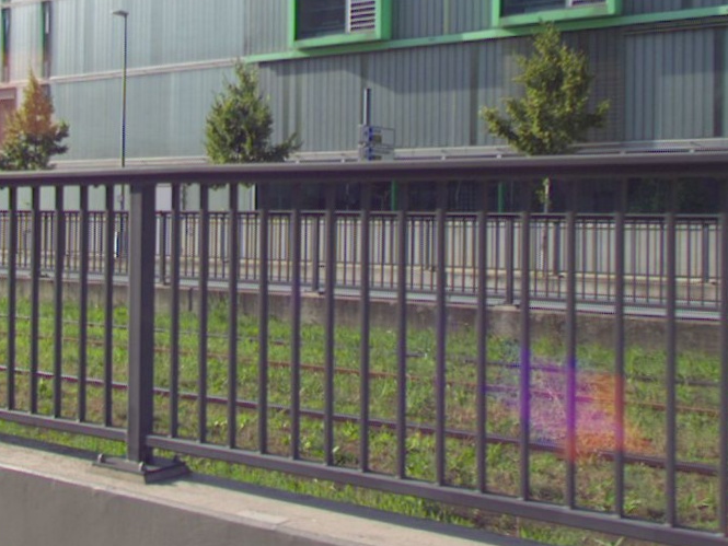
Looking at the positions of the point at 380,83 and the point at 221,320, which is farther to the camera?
the point at 380,83

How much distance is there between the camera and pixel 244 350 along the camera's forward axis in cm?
1124

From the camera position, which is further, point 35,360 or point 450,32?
point 450,32

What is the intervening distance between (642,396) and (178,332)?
18.6 ft

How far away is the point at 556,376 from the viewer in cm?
961

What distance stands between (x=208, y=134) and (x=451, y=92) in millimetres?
8183

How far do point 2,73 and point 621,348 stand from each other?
135ft

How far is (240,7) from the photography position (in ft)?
134

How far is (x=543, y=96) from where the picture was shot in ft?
97.5

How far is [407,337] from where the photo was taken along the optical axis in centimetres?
1250

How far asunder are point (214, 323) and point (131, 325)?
1016 millimetres

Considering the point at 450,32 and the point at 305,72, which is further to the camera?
the point at 305,72

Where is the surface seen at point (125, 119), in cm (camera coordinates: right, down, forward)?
(-971, -606, 4361)

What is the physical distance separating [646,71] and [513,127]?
610cm

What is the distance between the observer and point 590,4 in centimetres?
3438

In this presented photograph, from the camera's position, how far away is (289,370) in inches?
362

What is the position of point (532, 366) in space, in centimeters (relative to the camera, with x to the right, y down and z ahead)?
(143, 79, 1033)

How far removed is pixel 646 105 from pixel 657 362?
24394 millimetres

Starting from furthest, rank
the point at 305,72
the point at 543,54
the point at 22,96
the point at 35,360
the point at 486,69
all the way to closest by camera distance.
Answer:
the point at 22,96, the point at 305,72, the point at 486,69, the point at 543,54, the point at 35,360

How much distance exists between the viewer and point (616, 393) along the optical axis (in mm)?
9023

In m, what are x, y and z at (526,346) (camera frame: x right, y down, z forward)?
(1.60, 0.72, 12.01)

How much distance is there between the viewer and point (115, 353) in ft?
33.2

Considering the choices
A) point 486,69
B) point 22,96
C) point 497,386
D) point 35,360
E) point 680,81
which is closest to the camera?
point 497,386
